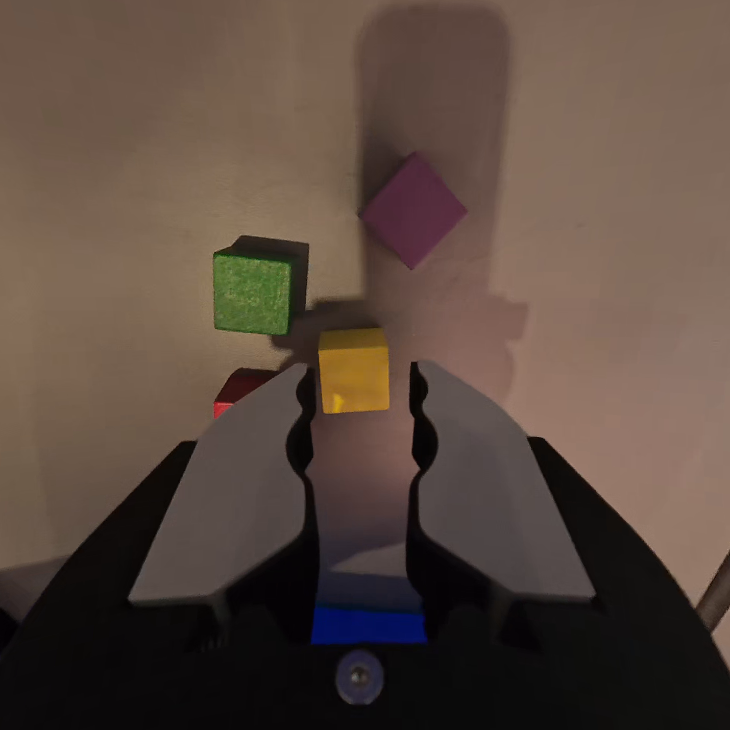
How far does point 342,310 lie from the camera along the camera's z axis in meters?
0.17

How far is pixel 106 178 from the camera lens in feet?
0.47

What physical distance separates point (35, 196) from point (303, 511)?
14.9cm

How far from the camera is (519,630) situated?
0.06 m

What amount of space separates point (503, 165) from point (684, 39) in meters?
0.07

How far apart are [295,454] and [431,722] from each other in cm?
6.2

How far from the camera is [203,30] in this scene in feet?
0.44

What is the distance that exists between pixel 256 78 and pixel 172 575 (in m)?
0.14

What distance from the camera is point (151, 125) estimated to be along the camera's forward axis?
14.0 cm

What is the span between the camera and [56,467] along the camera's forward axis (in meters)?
0.18

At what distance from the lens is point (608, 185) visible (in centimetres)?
15.6

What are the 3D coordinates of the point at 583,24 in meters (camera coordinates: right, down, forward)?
(0.070, -0.108, 0.139)

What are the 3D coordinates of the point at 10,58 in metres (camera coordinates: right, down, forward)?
(-0.108, -0.092, 0.132)

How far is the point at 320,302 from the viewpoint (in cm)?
16.4

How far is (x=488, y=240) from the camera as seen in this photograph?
160 mm

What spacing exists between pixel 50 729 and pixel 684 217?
0.725 feet

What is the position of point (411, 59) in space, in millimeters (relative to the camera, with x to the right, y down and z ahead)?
(15, -97, 139)

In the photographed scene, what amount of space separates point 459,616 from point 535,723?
0.01 meters
